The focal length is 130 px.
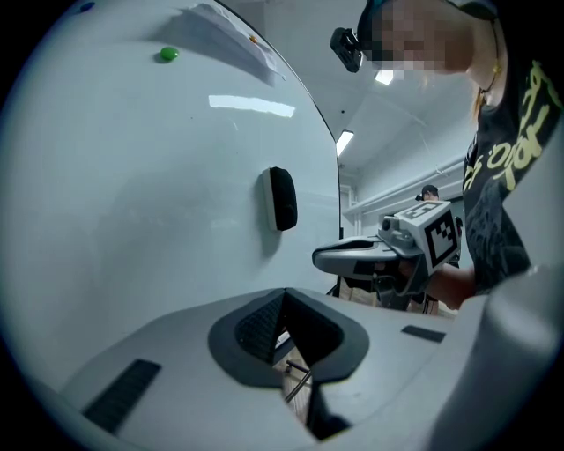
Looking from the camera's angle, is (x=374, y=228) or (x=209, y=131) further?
(x=374, y=228)

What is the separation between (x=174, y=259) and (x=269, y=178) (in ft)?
0.55

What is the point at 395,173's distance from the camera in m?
2.20

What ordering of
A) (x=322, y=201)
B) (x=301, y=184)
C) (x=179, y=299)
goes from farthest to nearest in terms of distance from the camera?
(x=322, y=201) → (x=301, y=184) → (x=179, y=299)

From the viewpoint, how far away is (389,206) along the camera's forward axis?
2.55 metres

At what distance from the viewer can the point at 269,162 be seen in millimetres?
231

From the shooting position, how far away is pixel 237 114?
0.17 m

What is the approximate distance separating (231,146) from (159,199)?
11.9 centimetres

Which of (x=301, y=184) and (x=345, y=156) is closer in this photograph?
(x=301, y=184)

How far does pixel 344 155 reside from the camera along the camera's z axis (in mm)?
2852

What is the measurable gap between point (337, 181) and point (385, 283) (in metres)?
0.59

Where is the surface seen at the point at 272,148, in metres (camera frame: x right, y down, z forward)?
(-0.015, -0.150, 0.240)

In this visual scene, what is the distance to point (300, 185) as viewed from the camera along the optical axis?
1.047ft

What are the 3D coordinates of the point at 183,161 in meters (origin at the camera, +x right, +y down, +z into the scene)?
(-0.107, -0.070, 0.120)

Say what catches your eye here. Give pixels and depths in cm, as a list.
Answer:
- eraser [279,198]: 20.3 cm

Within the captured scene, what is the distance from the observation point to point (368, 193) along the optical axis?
300.5cm

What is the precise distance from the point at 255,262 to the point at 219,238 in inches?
2.74

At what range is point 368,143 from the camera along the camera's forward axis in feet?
7.63
